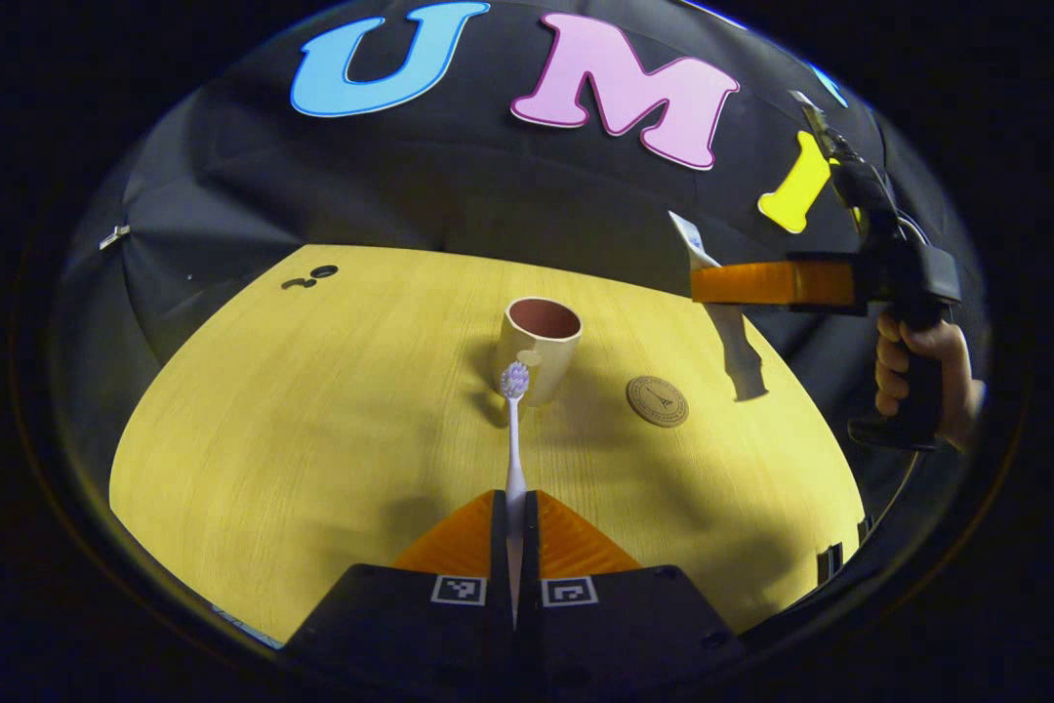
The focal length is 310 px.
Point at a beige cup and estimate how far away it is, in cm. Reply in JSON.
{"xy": [540, 320], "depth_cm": 33.3}
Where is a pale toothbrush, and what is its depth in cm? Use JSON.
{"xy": [513, 384], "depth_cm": 17.4}
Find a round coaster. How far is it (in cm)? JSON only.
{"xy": [657, 398], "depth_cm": 37.2}
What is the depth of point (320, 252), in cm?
52.1
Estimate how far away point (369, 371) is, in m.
0.32
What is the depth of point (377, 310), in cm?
40.5
